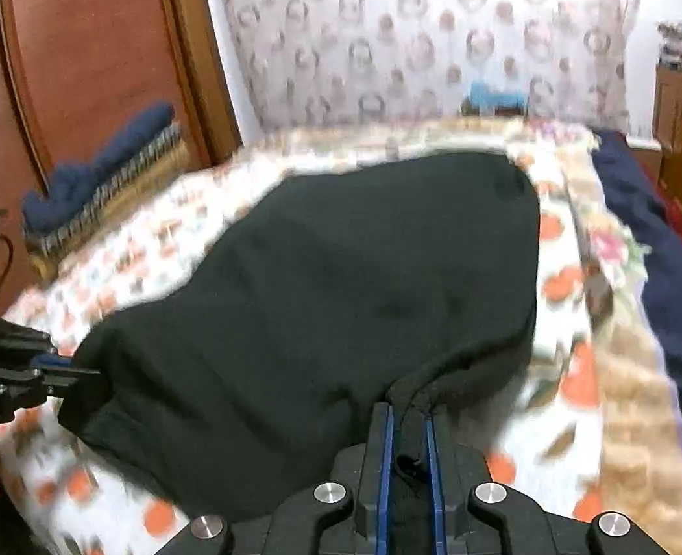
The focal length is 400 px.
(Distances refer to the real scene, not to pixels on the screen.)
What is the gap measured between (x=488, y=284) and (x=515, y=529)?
16.8 cm

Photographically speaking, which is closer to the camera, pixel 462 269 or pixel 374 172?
pixel 462 269

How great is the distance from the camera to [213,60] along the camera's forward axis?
2111mm

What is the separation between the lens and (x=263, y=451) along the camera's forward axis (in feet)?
0.517

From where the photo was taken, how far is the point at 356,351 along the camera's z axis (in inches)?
7.40

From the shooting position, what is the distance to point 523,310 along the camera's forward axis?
0.621 ft

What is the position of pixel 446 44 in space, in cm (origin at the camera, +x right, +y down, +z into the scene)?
(48.0, -121.5, 179.9)

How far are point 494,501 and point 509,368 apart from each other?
0.362 feet

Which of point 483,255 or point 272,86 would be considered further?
point 272,86

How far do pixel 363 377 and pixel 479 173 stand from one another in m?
0.222

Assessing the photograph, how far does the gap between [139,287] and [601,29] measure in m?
2.128

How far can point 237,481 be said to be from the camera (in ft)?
0.502

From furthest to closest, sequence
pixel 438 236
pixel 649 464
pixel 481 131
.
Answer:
pixel 481 131, pixel 649 464, pixel 438 236

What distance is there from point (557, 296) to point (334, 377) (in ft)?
0.469

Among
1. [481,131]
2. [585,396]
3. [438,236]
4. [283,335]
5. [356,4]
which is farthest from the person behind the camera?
[356,4]

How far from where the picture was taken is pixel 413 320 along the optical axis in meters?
0.199

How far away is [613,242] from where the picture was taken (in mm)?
654

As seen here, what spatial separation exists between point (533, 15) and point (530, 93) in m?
0.434

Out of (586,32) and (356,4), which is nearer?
(586,32)

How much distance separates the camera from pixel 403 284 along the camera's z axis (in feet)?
0.713

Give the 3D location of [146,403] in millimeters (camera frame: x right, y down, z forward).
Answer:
(-105, 62, 188)

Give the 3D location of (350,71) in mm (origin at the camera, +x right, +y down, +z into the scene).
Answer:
(7, -1148, 2063)

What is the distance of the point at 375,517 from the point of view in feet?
0.224
